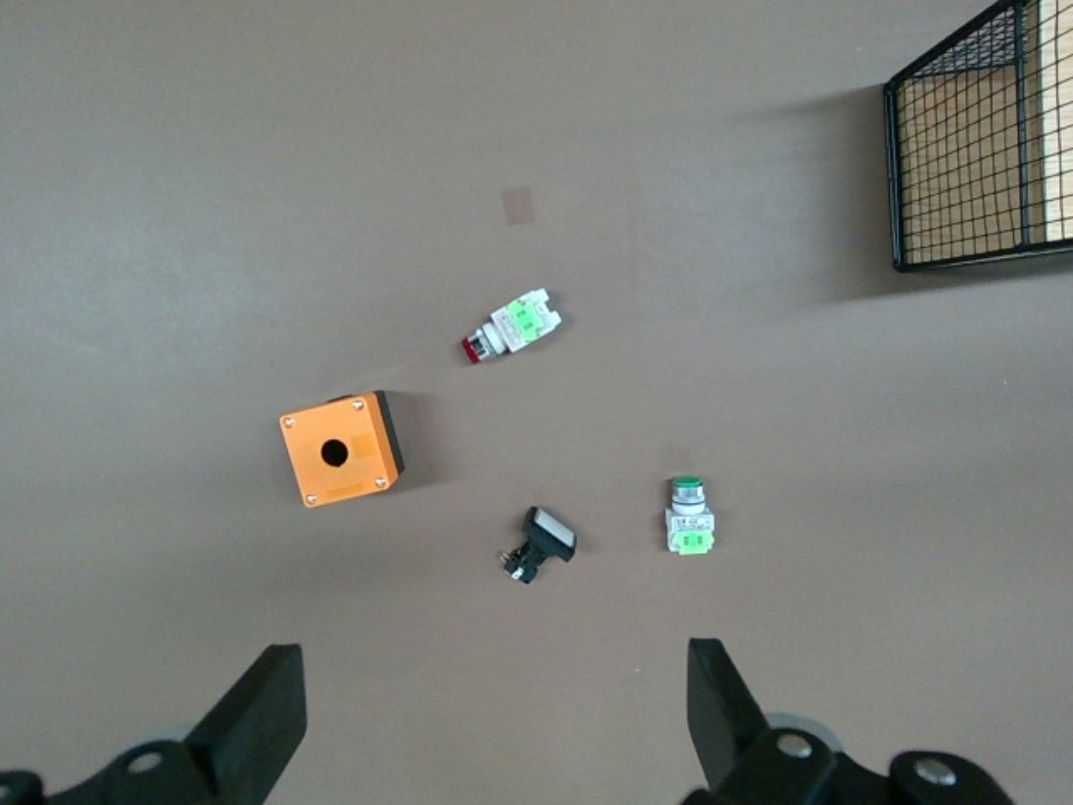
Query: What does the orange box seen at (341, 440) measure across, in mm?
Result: approx. 85 millimeters
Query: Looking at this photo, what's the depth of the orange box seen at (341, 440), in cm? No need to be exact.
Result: approx. 51 centimeters
